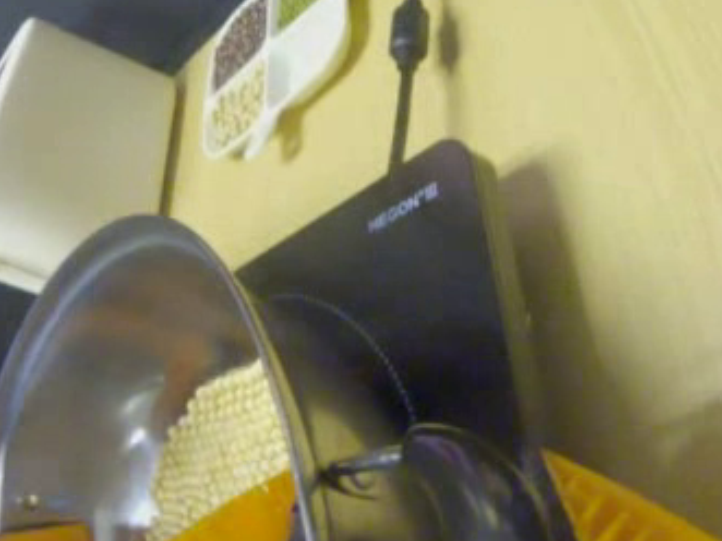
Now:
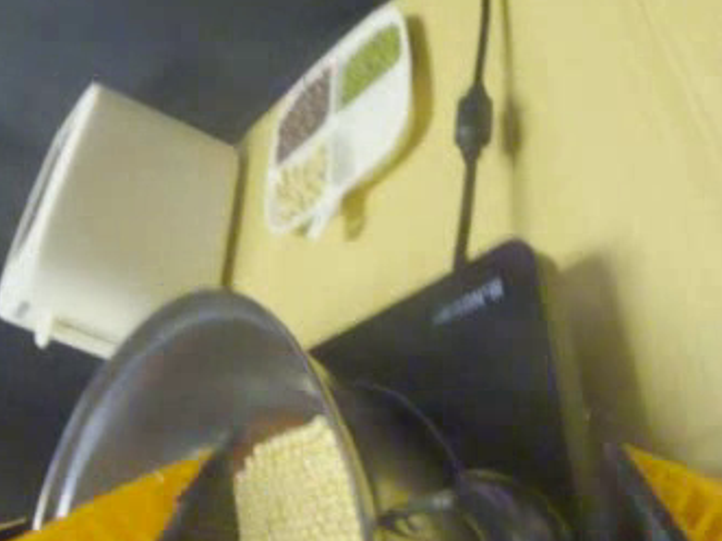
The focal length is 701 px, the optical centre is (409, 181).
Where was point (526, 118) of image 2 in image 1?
[464, 31]
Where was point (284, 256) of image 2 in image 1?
[220, 181]
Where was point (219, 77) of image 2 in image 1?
[155, 7]
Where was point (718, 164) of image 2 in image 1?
[660, 76]
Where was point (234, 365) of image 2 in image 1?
[168, 298]
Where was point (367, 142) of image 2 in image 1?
[303, 62]
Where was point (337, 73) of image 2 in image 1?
out of view
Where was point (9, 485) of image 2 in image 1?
out of view
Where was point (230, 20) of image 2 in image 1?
out of view
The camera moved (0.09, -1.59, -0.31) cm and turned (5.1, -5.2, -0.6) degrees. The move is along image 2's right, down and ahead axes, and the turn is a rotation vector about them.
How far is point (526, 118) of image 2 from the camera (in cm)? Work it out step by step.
In image 1: (464, 31)
Lens distortion: too large to triangulate
Depth by eye ≈ 38.2 cm
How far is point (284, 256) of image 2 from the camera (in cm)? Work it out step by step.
In image 1: (220, 181)
Lens distortion: too large to triangulate
Depth by eye ≈ 53.6 cm
